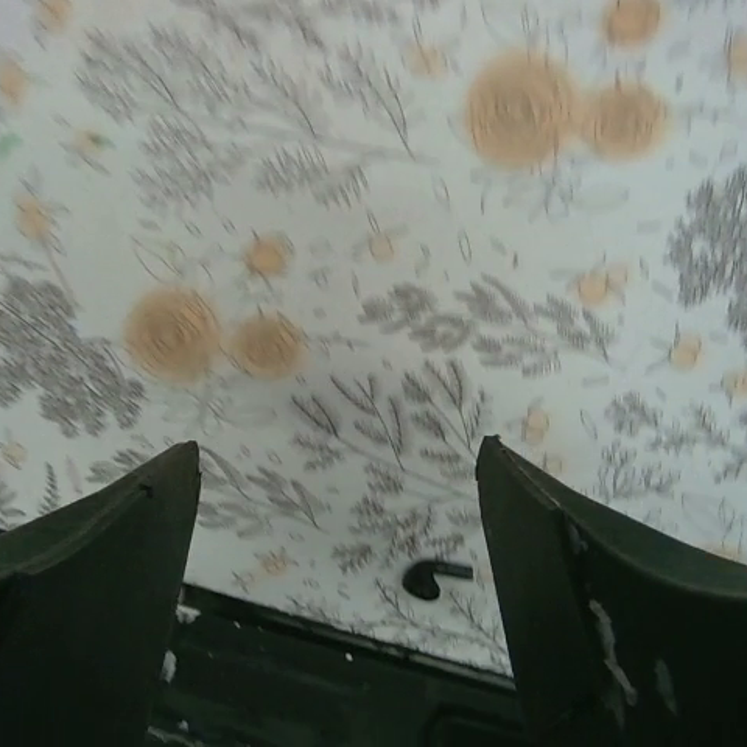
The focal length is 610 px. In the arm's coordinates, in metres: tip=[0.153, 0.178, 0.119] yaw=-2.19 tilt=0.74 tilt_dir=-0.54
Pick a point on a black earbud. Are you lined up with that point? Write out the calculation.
Black earbud: pixel (422, 575)
Where the gripper would land if lowered straight down: (362, 389)
Error right in the image ≈ 0.027 m
Error up in the image ≈ -0.083 m
Image right, in the arm's axes = (cos(yaw), sin(yaw)) = (cos(-2.19), sin(-2.19)) = (-0.580, -0.814)
Image up, in the arm's axes = (-sin(yaw), cos(yaw)) = (0.814, -0.580)
Move = error right × image right + error up × image up = 0.027 × (-0.580, -0.814) + (-0.083) × (0.814, -0.580) = (-0.083, 0.026) m
New position = tip + move = (0.153, 0.178) + (-0.083, 0.026) = (0.070, 0.204) m
Length of the move = √((-0.083)² + 0.026²) = 0.087 m
Lined up (within 0.02 m)? 0.087 ≥ 0.02, so no
